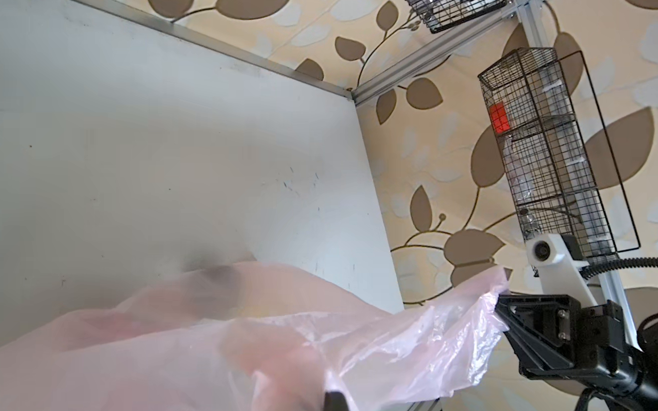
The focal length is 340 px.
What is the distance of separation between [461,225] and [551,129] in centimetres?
26.2

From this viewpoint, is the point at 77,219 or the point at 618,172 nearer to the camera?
the point at 77,219

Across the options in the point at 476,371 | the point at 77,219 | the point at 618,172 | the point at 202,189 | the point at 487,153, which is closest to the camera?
the point at 476,371

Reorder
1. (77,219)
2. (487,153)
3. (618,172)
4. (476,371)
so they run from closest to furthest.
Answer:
(476,371) → (77,219) → (618,172) → (487,153)

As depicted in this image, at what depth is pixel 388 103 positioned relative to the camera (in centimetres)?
90.9

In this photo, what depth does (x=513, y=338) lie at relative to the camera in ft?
1.109

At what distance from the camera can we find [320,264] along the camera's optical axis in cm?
63.3

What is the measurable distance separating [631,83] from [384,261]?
0.560m

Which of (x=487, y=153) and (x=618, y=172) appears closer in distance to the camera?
(x=618, y=172)

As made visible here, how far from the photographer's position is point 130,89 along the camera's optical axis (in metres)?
0.434

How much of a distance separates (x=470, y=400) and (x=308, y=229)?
1.912 feet

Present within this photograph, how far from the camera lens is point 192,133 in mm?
488

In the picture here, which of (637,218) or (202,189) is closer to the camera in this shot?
(202,189)

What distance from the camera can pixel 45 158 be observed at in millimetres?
343

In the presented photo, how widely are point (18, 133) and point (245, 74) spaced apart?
351 millimetres

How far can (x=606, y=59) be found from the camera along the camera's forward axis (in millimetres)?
637

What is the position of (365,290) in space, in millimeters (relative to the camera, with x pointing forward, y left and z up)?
(724, -80, -174)

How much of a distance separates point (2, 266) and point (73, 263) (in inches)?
2.08

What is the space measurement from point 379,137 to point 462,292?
672mm

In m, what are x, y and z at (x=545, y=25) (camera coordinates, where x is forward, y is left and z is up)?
(0.693, -0.431, 0.334)

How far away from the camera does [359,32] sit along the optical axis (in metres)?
0.692

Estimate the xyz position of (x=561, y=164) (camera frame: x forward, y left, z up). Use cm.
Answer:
(64.7, -44.0, 7.0)

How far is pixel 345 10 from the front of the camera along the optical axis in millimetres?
621
